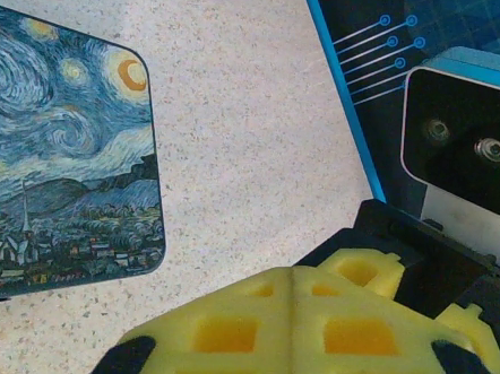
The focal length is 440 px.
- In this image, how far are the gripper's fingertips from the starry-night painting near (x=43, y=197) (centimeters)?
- 14.6 cm
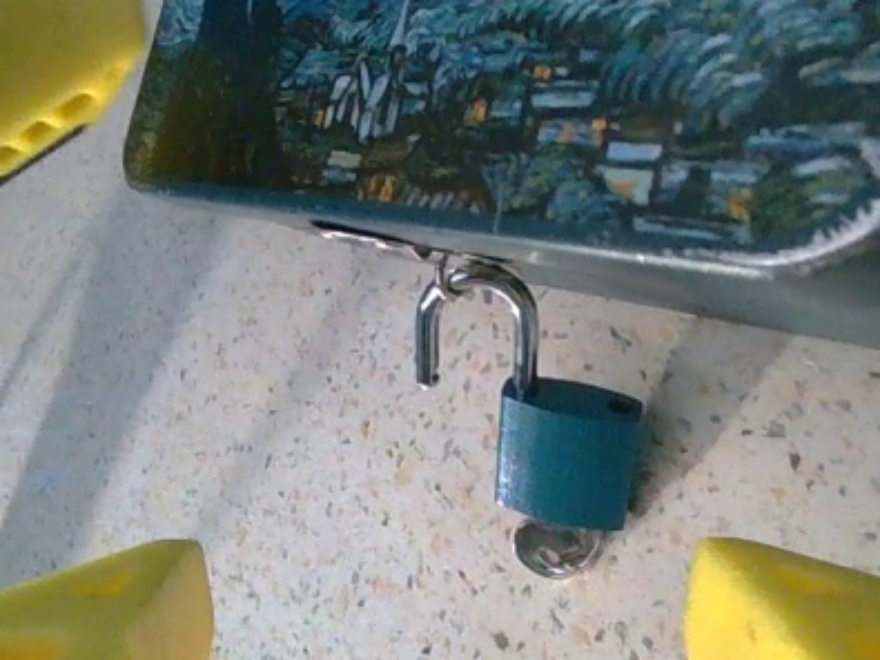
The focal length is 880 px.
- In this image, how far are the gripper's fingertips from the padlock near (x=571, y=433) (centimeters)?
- 6.0 cm
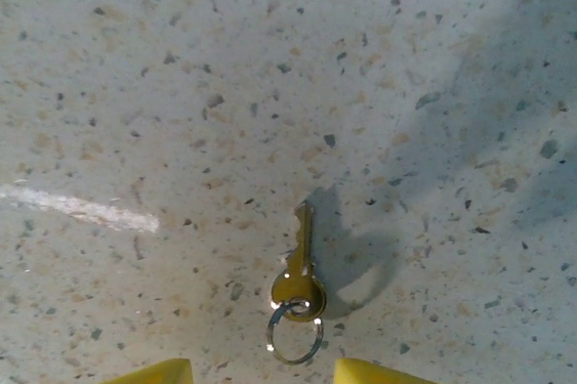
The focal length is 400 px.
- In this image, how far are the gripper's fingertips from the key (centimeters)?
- 2.4 cm
